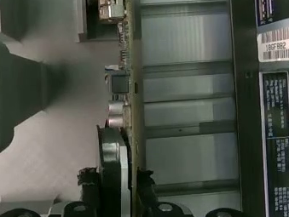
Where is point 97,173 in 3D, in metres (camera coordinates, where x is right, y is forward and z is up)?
(-0.021, 0.150, -0.029)

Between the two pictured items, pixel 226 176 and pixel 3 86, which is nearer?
pixel 3 86

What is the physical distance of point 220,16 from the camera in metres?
0.223

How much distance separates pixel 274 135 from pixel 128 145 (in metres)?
0.113

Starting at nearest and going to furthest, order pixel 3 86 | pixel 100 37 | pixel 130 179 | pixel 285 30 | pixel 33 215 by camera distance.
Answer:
1. pixel 3 86
2. pixel 33 215
3. pixel 130 179
4. pixel 285 30
5. pixel 100 37

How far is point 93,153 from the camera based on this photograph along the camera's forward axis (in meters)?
0.217

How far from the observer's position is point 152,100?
0.225 meters

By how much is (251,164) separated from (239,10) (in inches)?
3.79

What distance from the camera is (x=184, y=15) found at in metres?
0.221

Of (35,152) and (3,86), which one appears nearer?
(3,86)

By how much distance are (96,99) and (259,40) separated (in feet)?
0.348

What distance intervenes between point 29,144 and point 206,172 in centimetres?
11.8

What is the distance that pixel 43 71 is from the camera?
204mm

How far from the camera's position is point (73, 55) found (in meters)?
0.209

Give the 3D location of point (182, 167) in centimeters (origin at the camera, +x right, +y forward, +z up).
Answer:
(2.5, 23.2, -3.9)

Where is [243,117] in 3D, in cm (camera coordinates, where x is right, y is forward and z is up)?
(6.1, 21.8, -0.5)

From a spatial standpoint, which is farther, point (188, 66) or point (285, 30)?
point (188, 66)

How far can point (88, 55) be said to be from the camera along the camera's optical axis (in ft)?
0.689

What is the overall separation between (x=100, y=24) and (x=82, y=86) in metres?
0.041

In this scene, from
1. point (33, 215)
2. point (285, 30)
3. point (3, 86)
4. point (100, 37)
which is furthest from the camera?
point (100, 37)

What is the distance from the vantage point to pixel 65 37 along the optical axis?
0.207 m

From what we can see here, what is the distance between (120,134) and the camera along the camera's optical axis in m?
0.150

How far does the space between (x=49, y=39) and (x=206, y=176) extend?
137mm
